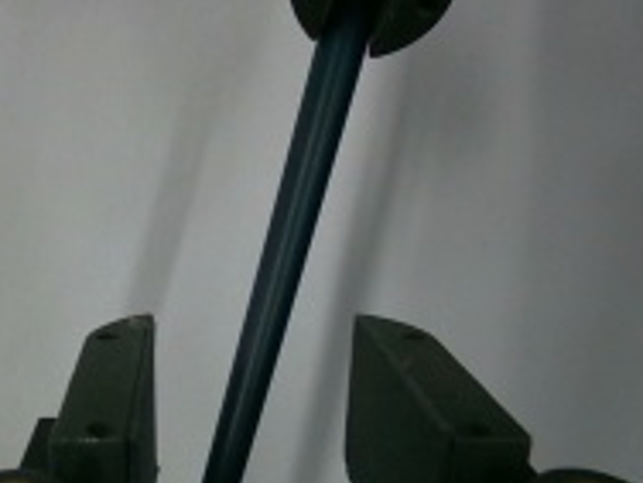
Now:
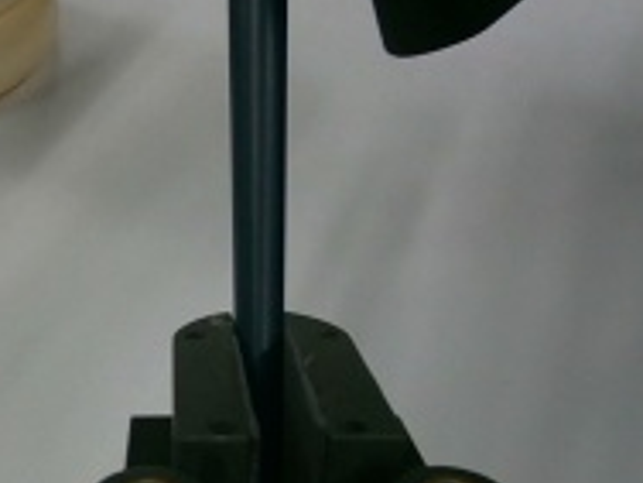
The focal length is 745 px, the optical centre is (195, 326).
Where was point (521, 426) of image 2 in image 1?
[497, 91]
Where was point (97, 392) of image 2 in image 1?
out of view
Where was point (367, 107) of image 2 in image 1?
out of view
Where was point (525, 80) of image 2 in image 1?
out of view
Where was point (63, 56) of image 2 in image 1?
out of view
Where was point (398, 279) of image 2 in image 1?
out of view
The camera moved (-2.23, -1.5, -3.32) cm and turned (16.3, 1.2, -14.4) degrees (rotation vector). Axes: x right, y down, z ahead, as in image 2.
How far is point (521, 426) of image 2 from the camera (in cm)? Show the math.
Same point in image 1: (497, 91)
Lens distortion: small
Without the rotation = (497, 91) rotated by (-16.3, -1.2, 14.4) degrees = (490, 385)
Disparity in y = 385 - 426 = -41 px
Pixels from centre = 385 - 326 = 59 px
Depth = (focal length * move down - pixels from centre * move ahead) / disparity = (745 * (-1.5) - 59 * (-3.32)) / (-41) = (-1117.5 - (-195.88)) / (-41) = -921.62 / (-41) = 22.5 cm
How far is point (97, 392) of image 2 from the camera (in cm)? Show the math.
Same point in image 1: out of view, so can't triangulate
Estimated depth ~ 21.1 cm
